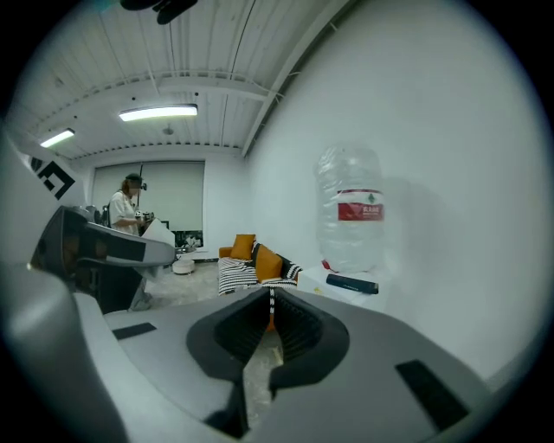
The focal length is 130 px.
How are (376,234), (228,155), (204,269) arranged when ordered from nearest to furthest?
(376,234), (204,269), (228,155)

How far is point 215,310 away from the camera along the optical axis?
61 millimetres

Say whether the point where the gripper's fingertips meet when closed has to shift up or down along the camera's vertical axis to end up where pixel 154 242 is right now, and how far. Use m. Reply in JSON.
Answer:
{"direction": "up", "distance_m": 0.033}

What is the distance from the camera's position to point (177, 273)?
212.7cm

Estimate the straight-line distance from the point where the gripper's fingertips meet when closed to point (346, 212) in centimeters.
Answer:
37.2

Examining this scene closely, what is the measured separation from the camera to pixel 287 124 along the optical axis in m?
1.256

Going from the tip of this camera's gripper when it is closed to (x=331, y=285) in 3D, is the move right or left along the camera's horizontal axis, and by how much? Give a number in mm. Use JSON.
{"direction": "right", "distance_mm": 198}

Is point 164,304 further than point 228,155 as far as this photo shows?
No

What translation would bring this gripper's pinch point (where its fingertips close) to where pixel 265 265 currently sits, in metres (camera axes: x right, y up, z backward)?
(-0.088, -0.365, -1.176)

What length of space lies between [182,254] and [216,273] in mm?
1067

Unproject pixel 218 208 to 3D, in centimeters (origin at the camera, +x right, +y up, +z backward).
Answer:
(-126.8, 35.2, -281.7)

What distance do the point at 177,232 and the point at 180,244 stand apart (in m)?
0.296

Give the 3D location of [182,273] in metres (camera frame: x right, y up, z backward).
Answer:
(-1.781, -0.967, -2.131)

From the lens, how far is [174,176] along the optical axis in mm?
2558

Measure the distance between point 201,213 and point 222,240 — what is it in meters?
0.821

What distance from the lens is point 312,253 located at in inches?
37.63

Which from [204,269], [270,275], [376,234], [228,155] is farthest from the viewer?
[228,155]

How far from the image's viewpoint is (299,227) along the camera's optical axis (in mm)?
1122

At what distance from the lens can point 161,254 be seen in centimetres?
11.7

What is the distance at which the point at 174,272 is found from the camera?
81.44 inches

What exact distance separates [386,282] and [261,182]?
6.442 feet

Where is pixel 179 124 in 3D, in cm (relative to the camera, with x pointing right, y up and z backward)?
(-174.8, 183.4, -174.5)

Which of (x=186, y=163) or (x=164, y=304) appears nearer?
(x=164, y=304)

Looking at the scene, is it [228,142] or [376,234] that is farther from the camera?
[228,142]

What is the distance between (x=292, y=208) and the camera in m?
1.228

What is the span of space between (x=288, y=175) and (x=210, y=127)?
6.777 feet

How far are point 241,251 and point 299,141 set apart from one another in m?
1.787
